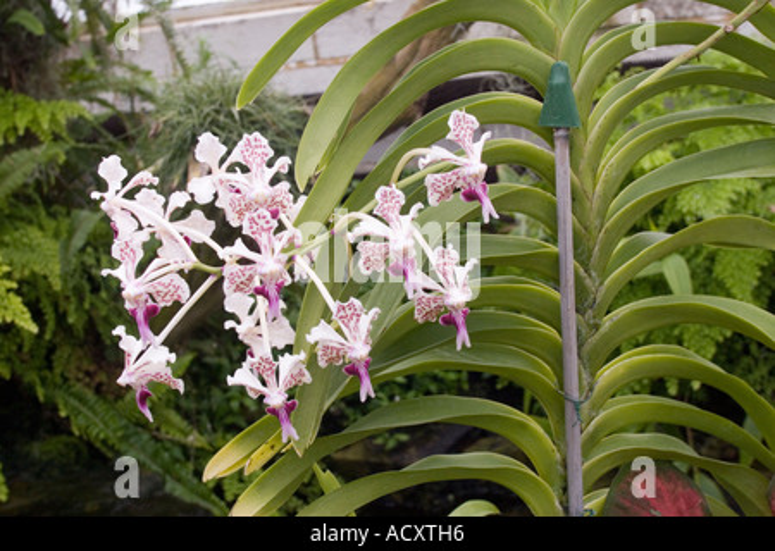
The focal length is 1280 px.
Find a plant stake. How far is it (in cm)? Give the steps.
Location: (564, 124)
Edge pixels: (557, 62), (577, 513)
Size in the image = sqrt((577 - 557)^2 + (513 - 62)^2) = 451 px
Physical size: about 26.5 cm
Depth = focal length * physical size / size in the image = 1280 * 26.5 / 451 = 75.2 cm
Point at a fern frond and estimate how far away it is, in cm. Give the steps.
Location: (131, 443)
Edge pixels: (57, 390), (224, 510)
Size in the image = sqrt((224 - 57)^2 + (510 - 390)^2) = 206 px
Physical size: about 25.0 cm
Depth = focal length * physical size / size in the image = 1280 * 25.0 / 206 = 155.3 cm
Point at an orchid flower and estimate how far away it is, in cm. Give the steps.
Location: (464, 164)
Edge pixels: (457, 111), (486, 222)
Size in the image = sqrt((486 - 457)^2 + (222 - 111)^2) = 115 px
Physical size: about 6.4 cm
Depth = focal length * physical size / size in the image = 1280 * 6.4 / 115 = 71.2 cm
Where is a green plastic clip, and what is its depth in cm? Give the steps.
Location: (560, 100)
Edge pixels: (560, 62), (560, 126)
Size in the image = 126 - 62 = 64 px
Physical size: about 3.7 cm
Depth = focal length * physical size / size in the image = 1280 * 3.7 / 64 = 74.0 cm
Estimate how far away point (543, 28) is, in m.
0.813
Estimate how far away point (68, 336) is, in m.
1.673
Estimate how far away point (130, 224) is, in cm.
70.8
